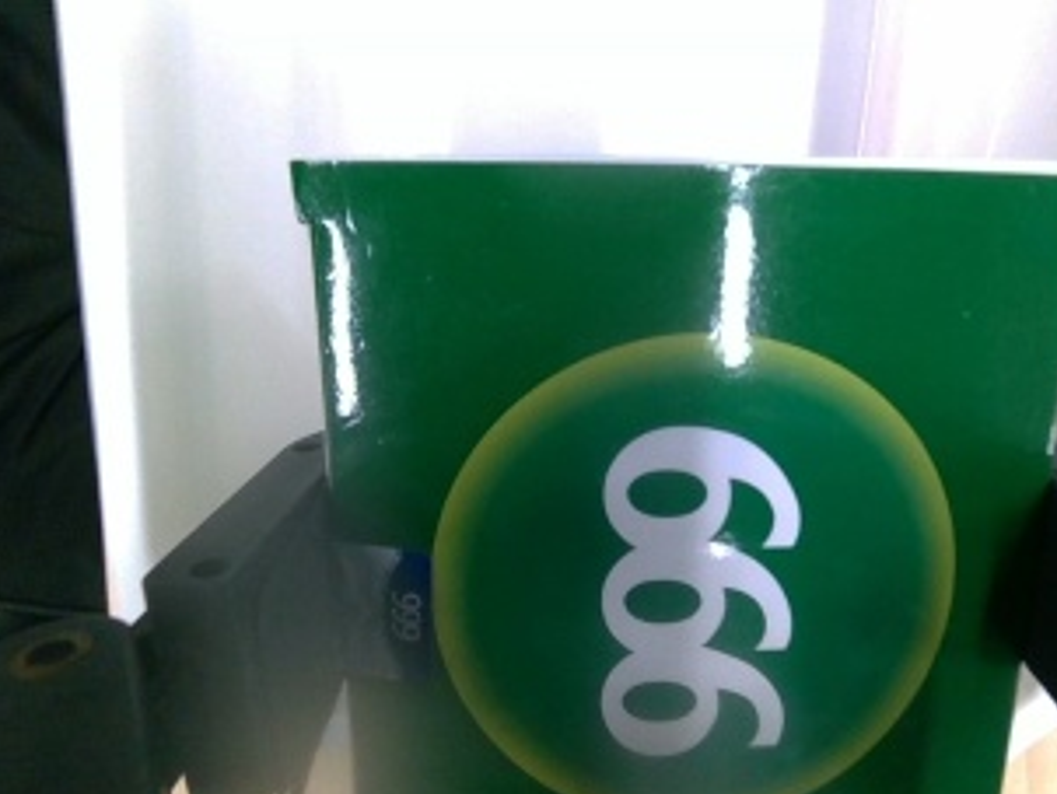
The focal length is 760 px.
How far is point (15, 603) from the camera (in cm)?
43.9
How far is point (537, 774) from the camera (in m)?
0.083
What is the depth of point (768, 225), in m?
0.070
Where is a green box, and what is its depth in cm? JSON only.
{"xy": [694, 372], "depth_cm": 7.3}
